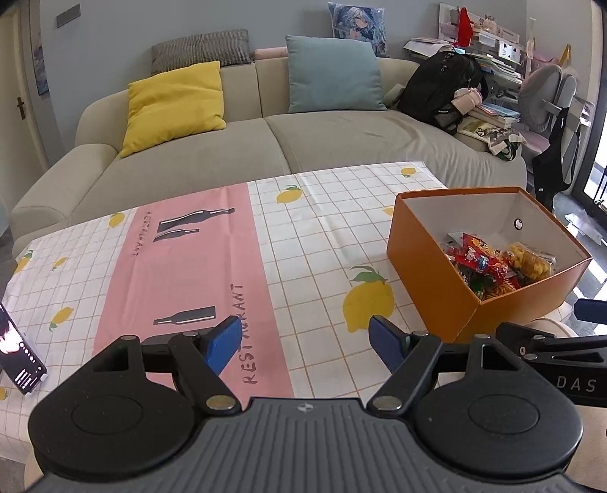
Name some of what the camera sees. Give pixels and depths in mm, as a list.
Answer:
- worktop (304, 243): 488 mm

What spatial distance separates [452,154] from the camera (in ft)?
2.756

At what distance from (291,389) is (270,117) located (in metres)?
1.095

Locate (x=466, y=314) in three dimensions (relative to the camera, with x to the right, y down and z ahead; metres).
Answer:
(0.169, 0.063, 0.256)

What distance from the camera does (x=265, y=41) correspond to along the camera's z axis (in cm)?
114.6

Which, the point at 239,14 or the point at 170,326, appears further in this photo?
the point at 239,14

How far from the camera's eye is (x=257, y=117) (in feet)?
3.889

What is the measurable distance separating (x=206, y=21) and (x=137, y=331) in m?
1.451

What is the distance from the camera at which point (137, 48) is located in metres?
0.969

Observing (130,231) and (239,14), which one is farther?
(239,14)

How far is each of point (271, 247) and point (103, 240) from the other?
0.406 metres

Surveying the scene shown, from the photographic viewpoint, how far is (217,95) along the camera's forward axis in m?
1.002

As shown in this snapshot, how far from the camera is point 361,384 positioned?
29.7 cm

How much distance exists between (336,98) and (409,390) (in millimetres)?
1258

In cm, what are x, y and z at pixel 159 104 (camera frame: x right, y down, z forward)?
(-59.0, -60.7, 92.7)

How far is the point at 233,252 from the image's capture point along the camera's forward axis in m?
0.475

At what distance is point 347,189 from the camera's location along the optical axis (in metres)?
0.625

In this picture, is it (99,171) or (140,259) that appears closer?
(140,259)
